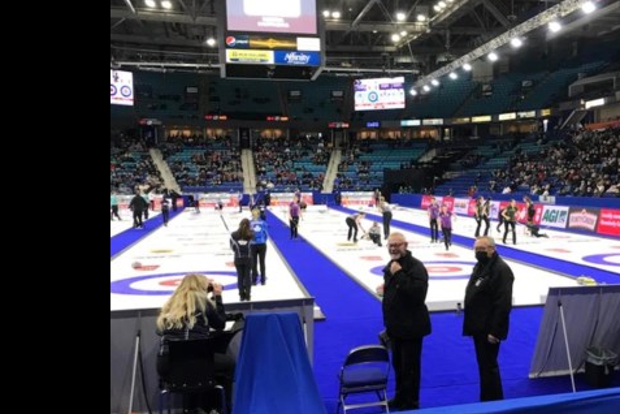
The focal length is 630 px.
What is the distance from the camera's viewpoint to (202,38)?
4068cm

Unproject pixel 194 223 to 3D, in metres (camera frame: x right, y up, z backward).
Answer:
(-4.81, -0.74, -28.10)

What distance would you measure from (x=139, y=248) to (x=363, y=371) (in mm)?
13913

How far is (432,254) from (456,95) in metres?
40.5

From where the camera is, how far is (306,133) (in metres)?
59.8

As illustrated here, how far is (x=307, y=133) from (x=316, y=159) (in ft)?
17.7

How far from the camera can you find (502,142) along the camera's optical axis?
48.3 metres

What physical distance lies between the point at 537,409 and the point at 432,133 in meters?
57.4

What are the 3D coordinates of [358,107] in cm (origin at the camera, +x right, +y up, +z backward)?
(208, 423, -2745)

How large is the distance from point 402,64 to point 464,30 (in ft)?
41.3

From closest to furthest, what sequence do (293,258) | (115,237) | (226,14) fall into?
(226,14)
(293,258)
(115,237)

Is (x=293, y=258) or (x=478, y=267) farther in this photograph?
(x=293, y=258)

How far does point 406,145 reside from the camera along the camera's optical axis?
57067 millimetres

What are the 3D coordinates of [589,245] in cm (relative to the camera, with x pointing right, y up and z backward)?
(776, -103, -1665)

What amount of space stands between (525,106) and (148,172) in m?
28.4

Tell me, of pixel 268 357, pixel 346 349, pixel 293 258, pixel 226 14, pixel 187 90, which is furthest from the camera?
pixel 187 90

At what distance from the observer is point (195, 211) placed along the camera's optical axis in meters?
37.1

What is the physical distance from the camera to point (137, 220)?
24.0 meters

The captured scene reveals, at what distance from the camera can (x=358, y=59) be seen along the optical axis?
44.6 m

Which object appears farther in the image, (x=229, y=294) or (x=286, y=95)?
(x=286, y=95)

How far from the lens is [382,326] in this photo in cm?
887

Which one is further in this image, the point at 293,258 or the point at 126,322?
the point at 293,258

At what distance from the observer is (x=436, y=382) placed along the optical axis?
6.60m
